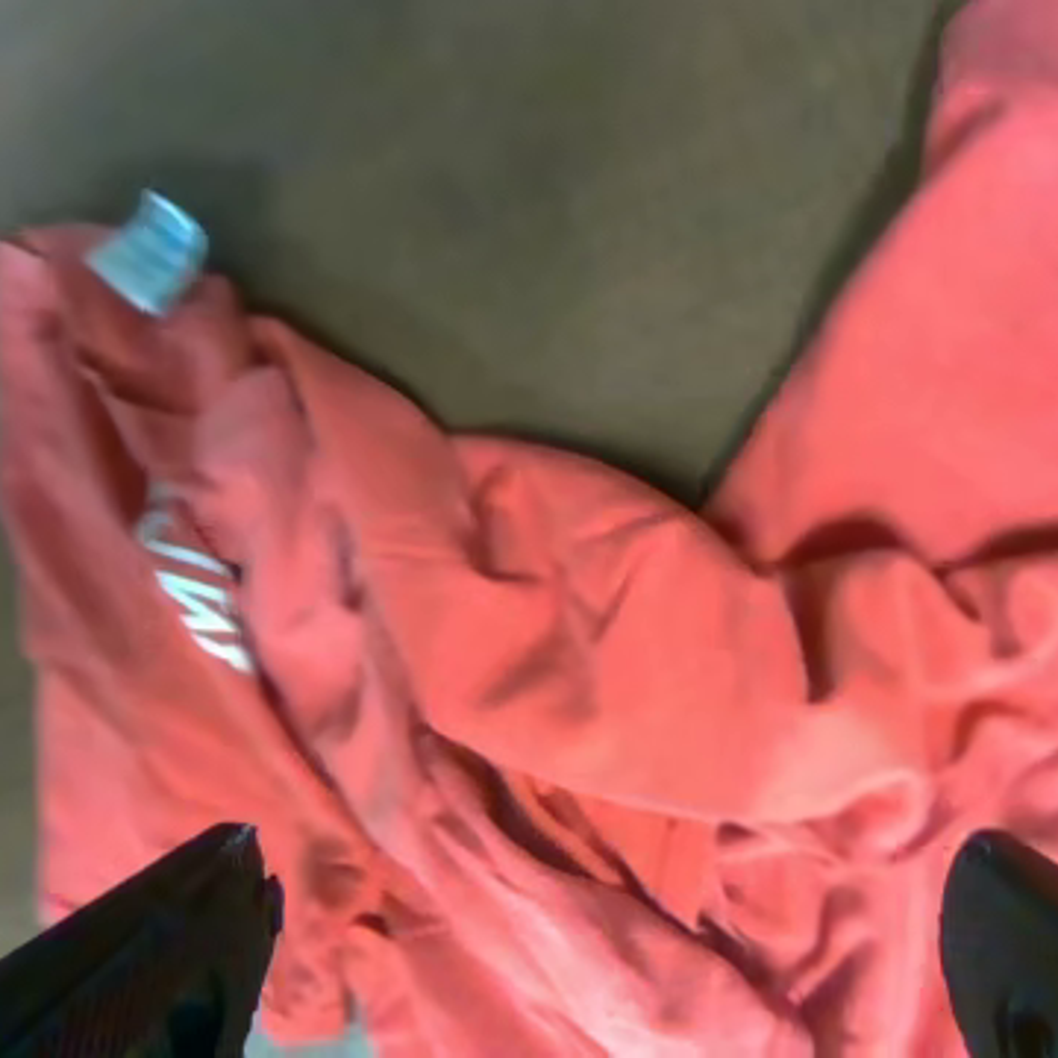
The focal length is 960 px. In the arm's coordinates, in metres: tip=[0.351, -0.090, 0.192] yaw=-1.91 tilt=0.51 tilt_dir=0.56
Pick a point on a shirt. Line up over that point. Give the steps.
Shirt: pixel (853, 615)
Going straight down, the gripper lands at: (874, 583)
Gap right in the image ≈ -0.005 m
Gap up in the image ≈ -0.009 m
Image right, in the arm's axes = (cos(yaw), sin(yaw)) = (cos(-1.91), sin(-1.91)) = (-0.333, -0.943)
Image up, in the arm's axes = (-sin(yaw), cos(yaw)) = (0.943, -0.333)
Move = gap right * image right + gap up * image up = -0.005 * (-0.333, -0.943) + (-0.009) * (0.943, -0.333) = (-0.007, 0.008) m
Goal = tip + move = (0.351, -0.090) + (-0.007, 0.008) = (0.344, -0.082) m
Distance to move = sqrt((-0.007)^2 + 0.008^2) = 0.011 m
Lined up before moving (within 0.02 m)? 0.011 < 0.02, so yes
